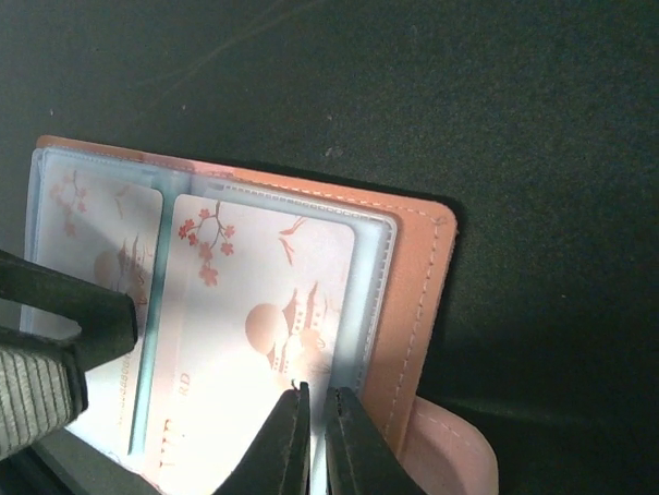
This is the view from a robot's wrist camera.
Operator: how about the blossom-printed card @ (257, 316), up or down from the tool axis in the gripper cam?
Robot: Up
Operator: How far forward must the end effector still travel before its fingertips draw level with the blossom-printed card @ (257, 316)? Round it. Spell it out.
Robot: Two centimetres
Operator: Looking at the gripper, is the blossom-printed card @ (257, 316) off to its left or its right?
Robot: Left
